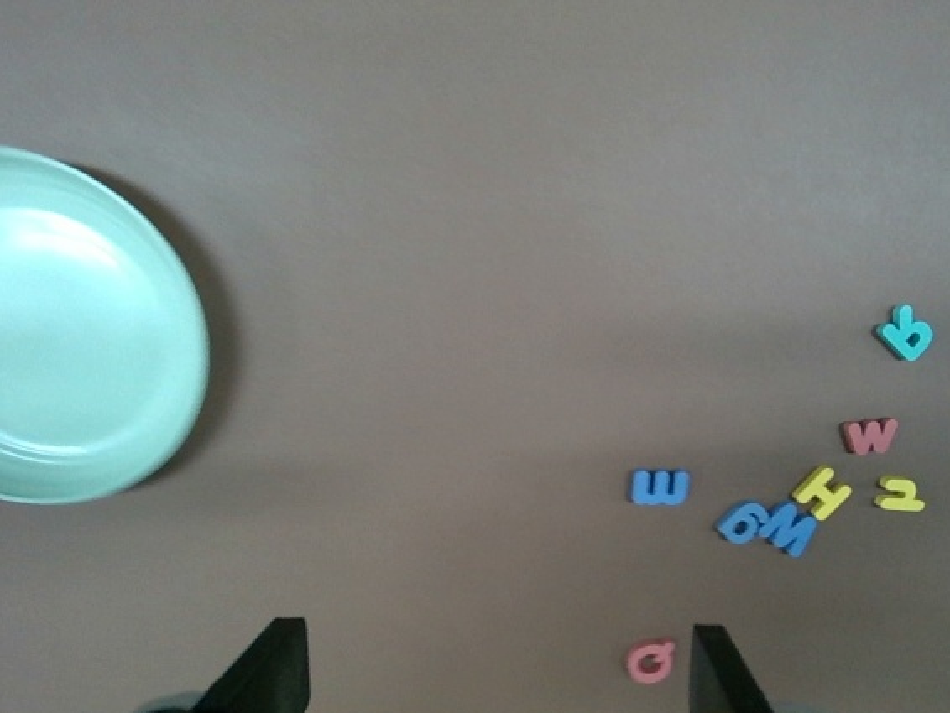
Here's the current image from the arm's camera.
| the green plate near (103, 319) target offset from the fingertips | Left by 25.0 cm, up by 9.6 cm and forward by 22.6 cm. |
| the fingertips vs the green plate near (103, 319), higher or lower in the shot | Lower. |
